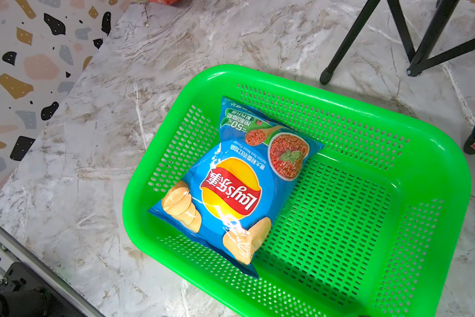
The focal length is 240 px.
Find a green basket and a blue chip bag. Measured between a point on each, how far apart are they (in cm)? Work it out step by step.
Green basket: pixel (354, 255), depth ≈ 33.1 cm
Blue chip bag: pixel (223, 205), depth ≈ 30.3 cm
Difference in the image plane ≈ 19.0 cm
Depth difference = 33.1 − 30.3 = 2.8 cm
Distance = √(difference in the image plane² + depth difference²) = √(19.0² + 2.8²) = 19.2 cm
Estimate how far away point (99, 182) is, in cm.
45.4
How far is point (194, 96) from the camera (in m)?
0.35
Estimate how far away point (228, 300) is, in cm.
25.7
